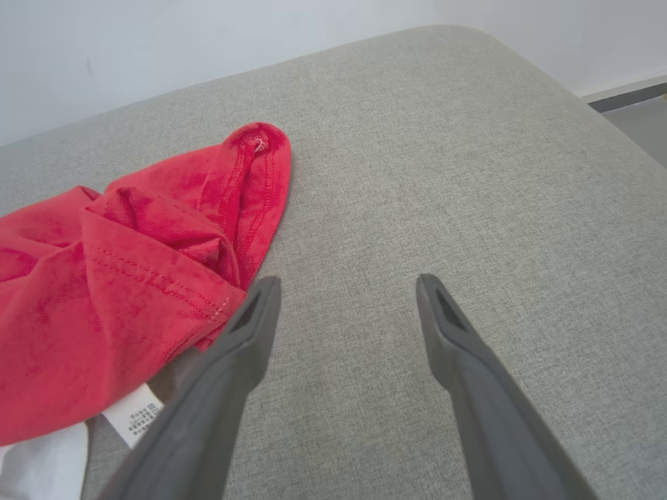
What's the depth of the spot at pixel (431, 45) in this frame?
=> 35.7 centimeters
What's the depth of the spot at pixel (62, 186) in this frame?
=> 27.3 centimeters
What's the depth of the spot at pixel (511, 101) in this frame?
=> 27.6 centimeters
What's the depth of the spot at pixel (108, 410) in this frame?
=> 15.7 centimeters
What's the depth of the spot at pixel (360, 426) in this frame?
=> 14.9 centimeters
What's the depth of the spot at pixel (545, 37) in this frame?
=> 57.0 centimeters
